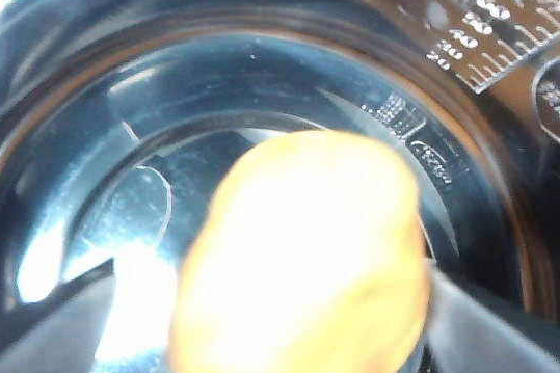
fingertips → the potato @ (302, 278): 1.4in
